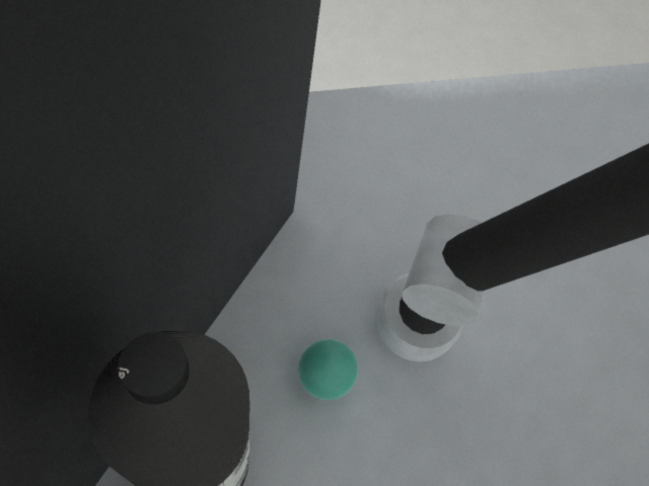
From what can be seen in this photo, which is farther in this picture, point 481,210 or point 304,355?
point 481,210

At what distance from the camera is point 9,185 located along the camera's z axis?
242mm

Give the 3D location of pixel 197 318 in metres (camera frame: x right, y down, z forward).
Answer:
(-0.114, 0.068, 0.565)

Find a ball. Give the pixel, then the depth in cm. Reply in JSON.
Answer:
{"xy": [328, 369], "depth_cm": 55.7}

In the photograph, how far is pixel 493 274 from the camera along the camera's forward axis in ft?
1.523

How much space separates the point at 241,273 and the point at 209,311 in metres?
0.056

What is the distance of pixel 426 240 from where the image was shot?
0.527m

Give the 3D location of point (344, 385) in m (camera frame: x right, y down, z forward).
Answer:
(0.018, 0.130, 0.563)

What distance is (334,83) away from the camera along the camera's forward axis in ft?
6.530

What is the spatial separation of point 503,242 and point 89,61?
0.994ft

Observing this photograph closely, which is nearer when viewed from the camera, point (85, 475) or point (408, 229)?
point (85, 475)

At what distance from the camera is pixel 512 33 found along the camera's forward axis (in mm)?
2197

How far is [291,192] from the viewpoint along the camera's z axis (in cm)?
64.1

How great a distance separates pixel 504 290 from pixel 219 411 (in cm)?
43.0

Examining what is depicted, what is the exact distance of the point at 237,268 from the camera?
0.603m

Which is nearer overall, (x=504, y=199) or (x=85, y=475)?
(x=85, y=475)

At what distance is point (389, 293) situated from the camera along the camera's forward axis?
62.1 cm

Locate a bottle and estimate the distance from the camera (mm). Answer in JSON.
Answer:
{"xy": [172, 412], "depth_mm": 307}

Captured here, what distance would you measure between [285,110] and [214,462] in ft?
0.883
